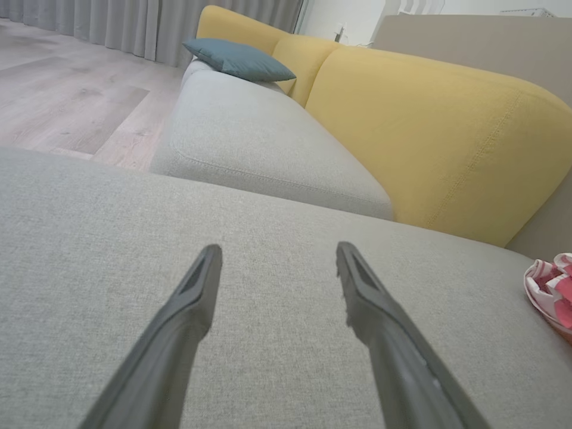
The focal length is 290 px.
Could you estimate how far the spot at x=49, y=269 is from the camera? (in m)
0.195 m.
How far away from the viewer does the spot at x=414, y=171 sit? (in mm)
745 mm.
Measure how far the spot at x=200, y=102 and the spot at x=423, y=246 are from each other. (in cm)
70.3 cm.
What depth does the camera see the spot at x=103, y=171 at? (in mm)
349 mm.
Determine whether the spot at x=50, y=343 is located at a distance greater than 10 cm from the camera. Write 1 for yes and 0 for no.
1
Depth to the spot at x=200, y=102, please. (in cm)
83.3 cm.
